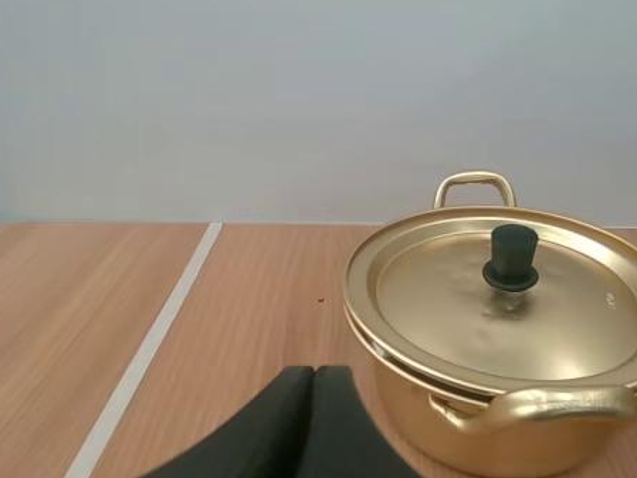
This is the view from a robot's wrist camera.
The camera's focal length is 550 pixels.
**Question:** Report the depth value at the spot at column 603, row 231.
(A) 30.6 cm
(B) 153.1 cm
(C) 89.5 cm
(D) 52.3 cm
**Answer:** (A)

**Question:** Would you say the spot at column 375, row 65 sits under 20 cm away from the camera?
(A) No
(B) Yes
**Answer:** (A)

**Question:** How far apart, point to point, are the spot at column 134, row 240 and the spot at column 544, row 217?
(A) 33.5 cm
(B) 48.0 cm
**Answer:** (A)

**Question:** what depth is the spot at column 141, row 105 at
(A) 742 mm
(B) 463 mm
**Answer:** (B)

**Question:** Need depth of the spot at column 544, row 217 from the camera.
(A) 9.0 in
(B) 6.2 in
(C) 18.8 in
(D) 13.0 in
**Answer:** (D)

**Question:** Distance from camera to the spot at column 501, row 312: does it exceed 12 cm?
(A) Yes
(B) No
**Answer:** (A)

